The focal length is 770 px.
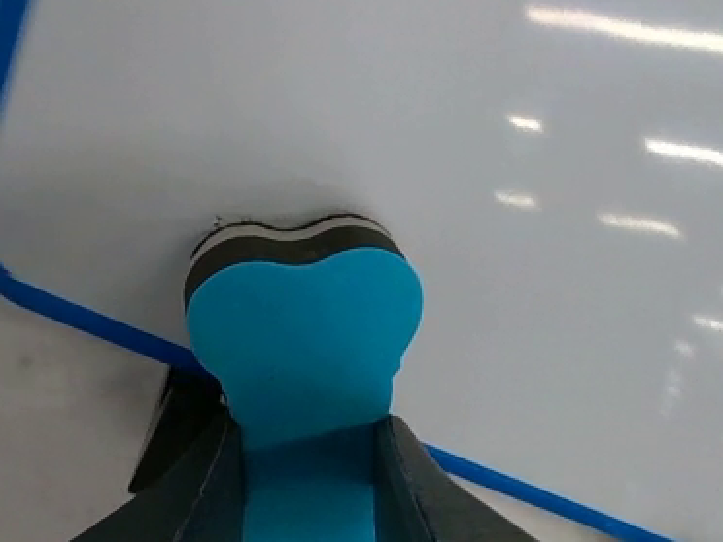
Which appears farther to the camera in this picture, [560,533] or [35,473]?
[560,533]

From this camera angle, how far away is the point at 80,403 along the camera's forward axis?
0.182 metres

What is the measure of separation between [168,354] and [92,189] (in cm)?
4.3

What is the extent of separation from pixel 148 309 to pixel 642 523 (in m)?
0.139

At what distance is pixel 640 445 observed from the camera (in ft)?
0.625

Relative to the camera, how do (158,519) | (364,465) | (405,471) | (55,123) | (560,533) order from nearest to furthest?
(158,519), (405,471), (364,465), (55,123), (560,533)

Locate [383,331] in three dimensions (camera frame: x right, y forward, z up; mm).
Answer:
(4, 123, -10)

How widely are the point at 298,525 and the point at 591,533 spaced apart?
0.113 m

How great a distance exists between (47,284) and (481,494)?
12.4cm

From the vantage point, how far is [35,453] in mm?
177

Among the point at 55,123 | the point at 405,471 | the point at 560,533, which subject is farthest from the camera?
the point at 560,533

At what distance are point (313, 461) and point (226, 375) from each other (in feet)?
0.080

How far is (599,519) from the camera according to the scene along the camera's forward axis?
21.0 centimetres

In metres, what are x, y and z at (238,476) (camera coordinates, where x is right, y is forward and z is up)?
(-0.021, 0.125, -0.035)

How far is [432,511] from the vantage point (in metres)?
0.094

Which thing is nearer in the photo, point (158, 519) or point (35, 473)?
point (158, 519)

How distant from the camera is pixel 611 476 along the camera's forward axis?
0.194 metres

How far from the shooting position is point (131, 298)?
0.179m

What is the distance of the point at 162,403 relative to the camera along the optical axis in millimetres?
184

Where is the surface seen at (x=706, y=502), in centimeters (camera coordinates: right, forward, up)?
(8.9, 19.7, -6.0)

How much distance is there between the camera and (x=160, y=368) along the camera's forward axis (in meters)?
0.188
